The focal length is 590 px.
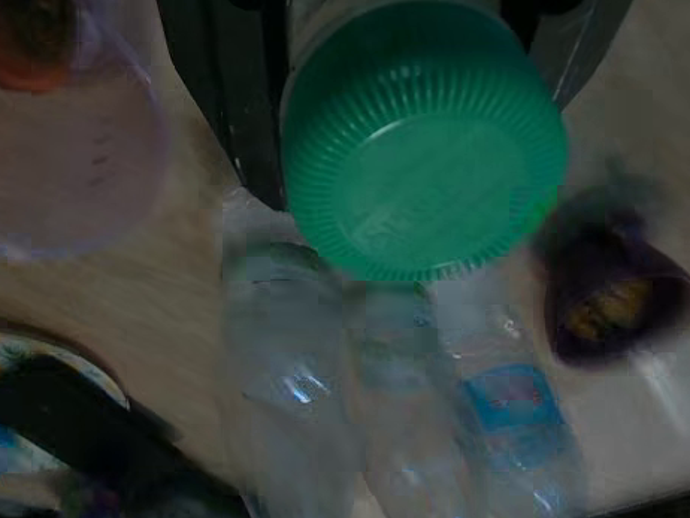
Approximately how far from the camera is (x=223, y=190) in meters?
0.322

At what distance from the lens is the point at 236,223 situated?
31.1 centimetres

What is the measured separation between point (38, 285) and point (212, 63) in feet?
1.118

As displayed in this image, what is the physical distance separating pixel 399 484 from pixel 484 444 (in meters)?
0.069

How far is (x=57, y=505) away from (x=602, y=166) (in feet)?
1.840

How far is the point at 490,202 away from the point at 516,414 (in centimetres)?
26.1

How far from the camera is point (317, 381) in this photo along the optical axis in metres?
0.246

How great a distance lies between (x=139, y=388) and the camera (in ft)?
1.498

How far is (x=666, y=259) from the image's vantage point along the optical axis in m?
0.349

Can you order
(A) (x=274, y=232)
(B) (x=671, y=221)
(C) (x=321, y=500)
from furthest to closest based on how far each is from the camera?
(B) (x=671, y=221) > (A) (x=274, y=232) > (C) (x=321, y=500)

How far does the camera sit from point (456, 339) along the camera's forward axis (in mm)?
328

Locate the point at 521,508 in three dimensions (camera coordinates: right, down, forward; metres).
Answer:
(0.085, 0.120, 0.287)

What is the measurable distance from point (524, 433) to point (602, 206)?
6.18 inches

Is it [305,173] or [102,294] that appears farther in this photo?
[102,294]

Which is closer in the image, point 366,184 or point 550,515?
point 366,184

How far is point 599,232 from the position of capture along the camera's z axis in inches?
15.01

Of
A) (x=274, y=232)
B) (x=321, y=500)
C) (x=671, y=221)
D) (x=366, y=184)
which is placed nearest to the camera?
(x=366, y=184)

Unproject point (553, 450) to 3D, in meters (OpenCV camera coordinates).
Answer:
(0.102, 0.094, 0.294)

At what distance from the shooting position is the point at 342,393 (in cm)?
25.7

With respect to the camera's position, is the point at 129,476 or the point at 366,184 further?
the point at 129,476

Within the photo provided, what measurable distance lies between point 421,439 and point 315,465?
60 millimetres

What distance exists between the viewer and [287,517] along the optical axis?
216 millimetres

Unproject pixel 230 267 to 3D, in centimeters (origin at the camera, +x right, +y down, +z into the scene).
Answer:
(-5.6, 0.5, 29.2)
